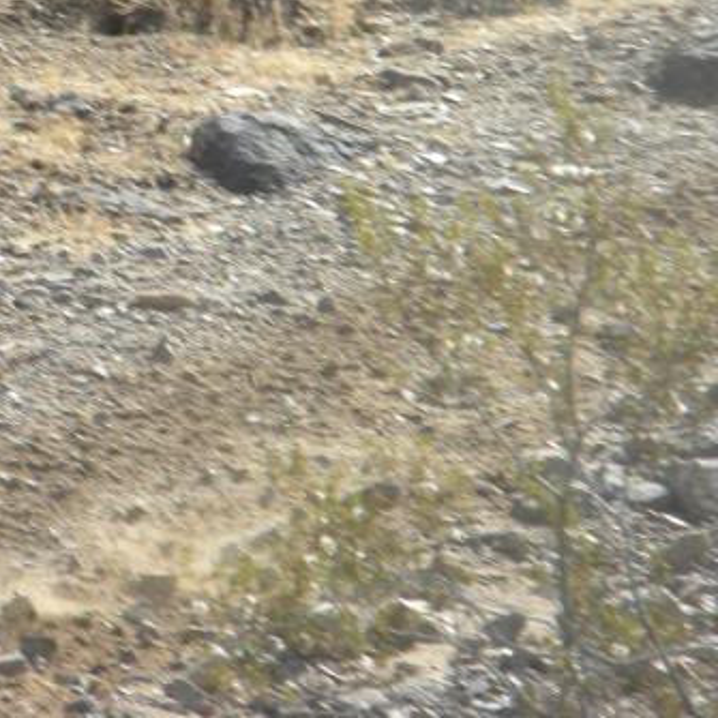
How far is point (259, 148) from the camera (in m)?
22.425
